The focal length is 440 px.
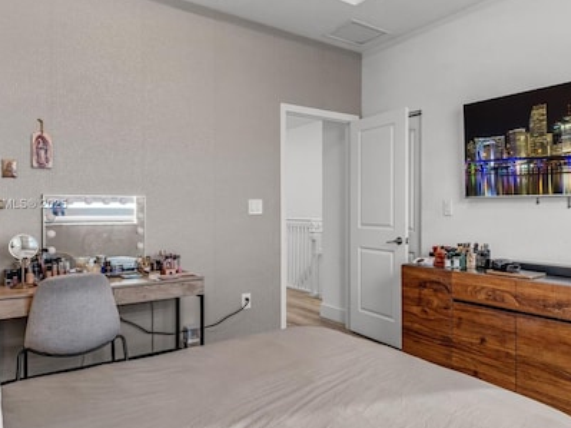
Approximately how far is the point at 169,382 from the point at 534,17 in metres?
3.10

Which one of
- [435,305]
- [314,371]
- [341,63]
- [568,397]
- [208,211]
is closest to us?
[314,371]

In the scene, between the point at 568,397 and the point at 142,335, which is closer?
the point at 568,397

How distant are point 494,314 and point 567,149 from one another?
1120 millimetres

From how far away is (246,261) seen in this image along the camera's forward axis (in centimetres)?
371

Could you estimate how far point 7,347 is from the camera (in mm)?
2897

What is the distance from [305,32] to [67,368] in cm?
311

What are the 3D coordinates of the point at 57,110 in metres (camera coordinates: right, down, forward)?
(-1.43, -0.66, 3.02)

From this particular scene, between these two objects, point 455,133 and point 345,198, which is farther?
point 345,198

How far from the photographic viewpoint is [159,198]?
10.9ft

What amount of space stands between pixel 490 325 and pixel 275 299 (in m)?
1.82

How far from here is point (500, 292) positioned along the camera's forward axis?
2554 mm

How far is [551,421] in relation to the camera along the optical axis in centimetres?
113

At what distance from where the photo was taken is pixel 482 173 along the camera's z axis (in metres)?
3.10

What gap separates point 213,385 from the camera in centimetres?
149

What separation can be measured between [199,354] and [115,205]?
1.71 m

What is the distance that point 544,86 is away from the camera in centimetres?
277

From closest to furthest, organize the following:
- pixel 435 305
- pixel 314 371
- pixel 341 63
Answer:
pixel 314 371 → pixel 435 305 → pixel 341 63

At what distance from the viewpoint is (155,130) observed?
3.33m

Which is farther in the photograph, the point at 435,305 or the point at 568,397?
the point at 435,305

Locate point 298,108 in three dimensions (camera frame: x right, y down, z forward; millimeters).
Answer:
(128, -949, 3962)

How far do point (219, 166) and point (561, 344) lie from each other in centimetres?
263

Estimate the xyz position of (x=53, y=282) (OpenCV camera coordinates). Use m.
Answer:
(-1.19, 0.36, 2.51)
